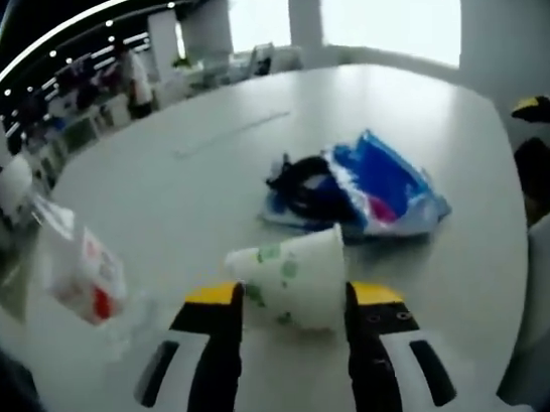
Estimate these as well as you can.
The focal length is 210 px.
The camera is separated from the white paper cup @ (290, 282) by 11.3 centimetres.
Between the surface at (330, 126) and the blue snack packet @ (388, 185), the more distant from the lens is the surface at (330, 126).
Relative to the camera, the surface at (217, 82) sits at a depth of 215.5 centimetres.
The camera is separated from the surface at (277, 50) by 187.8 centimetres.
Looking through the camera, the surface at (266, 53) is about 204.7 centimetres away.
